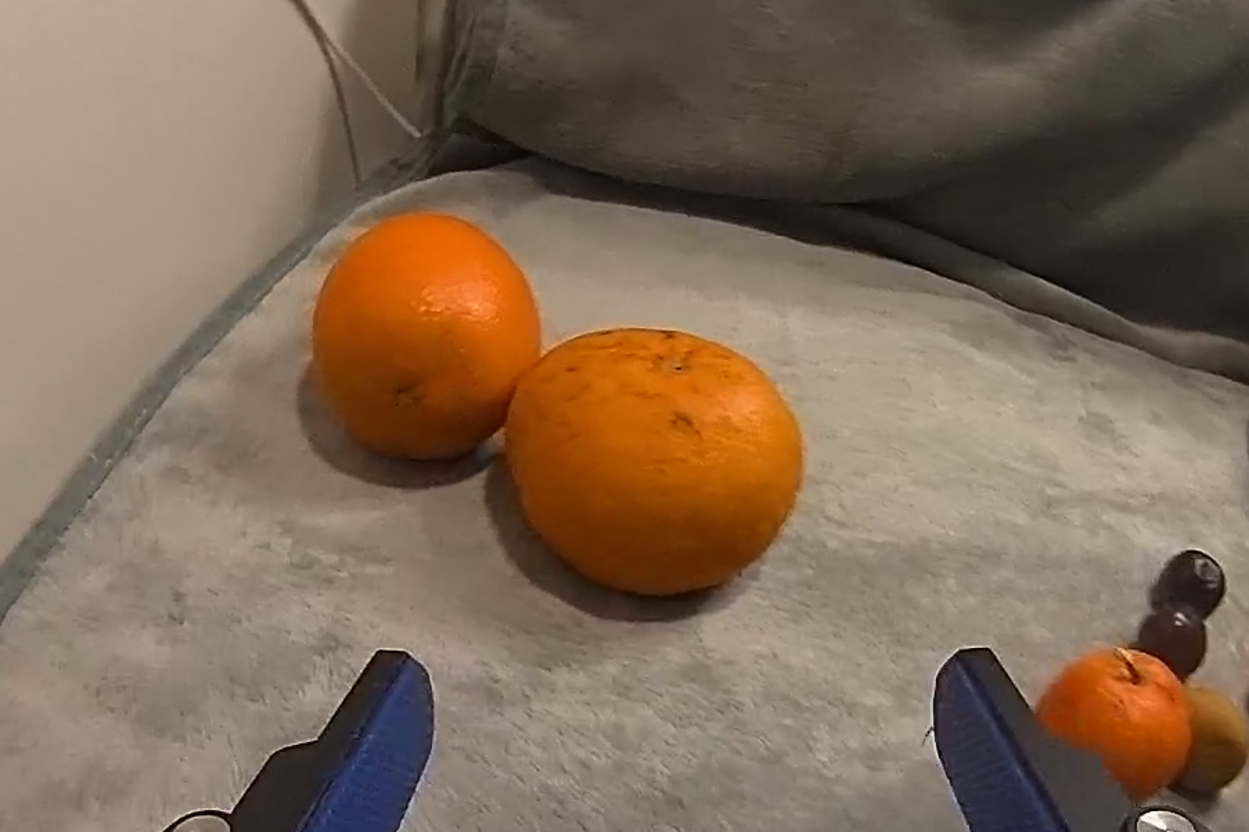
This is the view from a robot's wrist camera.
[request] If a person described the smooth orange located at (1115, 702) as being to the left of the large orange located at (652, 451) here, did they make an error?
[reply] yes
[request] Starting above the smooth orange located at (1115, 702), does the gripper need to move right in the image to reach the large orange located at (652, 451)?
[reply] no
